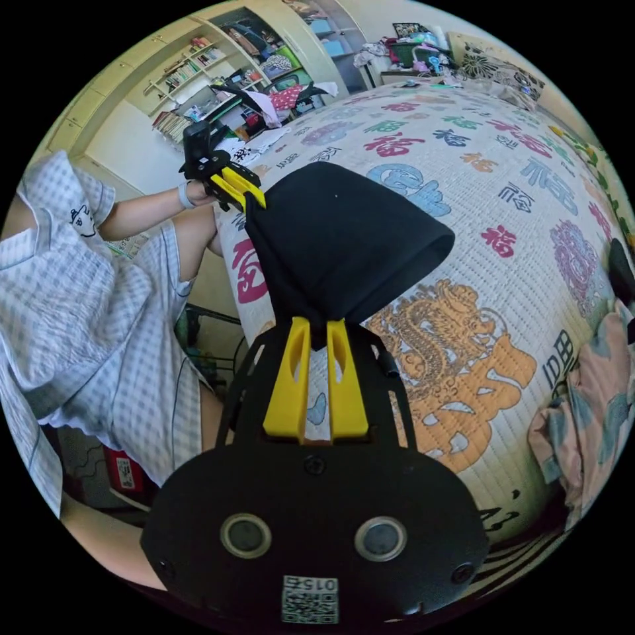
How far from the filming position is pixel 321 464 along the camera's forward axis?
0.150 ft

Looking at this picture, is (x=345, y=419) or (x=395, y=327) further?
(x=395, y=327)

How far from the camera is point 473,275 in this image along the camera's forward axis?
0.15 meters

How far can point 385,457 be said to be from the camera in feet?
0.15

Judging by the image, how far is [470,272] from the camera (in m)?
0.16

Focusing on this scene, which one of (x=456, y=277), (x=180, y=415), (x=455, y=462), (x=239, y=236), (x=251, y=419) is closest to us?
(x=251, y=419)

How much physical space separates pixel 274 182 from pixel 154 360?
0.46 meters

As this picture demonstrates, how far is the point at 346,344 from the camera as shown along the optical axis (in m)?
0.10

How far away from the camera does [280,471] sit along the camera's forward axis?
4.2 centimetres

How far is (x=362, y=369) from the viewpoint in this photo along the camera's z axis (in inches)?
3.22

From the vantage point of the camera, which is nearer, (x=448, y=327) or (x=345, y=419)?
(x=345, y=419)

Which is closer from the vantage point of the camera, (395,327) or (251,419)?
(251,419)

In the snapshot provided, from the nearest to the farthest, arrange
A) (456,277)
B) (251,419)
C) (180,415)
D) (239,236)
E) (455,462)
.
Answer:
(251,419), (455,462), (456,277), (180,415), (239,236)

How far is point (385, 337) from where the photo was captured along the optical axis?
0.596 ft

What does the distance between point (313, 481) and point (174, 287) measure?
50.3 cm

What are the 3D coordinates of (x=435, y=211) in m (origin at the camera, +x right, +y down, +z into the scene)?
(0.153, -0.145, 0.189)

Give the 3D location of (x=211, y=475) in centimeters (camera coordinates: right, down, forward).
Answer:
(-3.2, 4.5, 3.8)

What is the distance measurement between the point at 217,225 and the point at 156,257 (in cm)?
19.8

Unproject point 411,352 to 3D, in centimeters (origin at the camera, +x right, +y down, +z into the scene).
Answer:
(9.1, 2.8, 16.7)

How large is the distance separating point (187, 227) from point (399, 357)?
1.995 ft

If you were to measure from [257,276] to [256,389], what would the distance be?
25.6cm

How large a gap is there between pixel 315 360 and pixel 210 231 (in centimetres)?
55.3

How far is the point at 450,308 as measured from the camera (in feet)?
0.52
